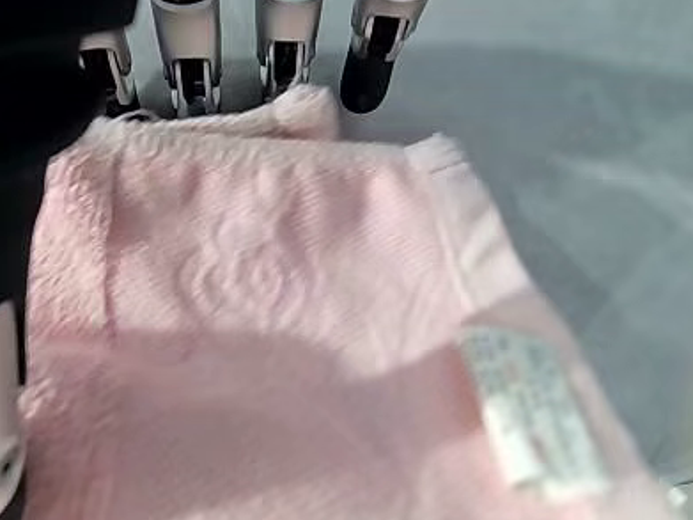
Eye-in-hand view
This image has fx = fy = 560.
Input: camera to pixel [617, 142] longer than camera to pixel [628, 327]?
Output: no
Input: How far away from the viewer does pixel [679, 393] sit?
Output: Depth: 381mm.
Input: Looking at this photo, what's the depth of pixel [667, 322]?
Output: Estimated at 342mm.
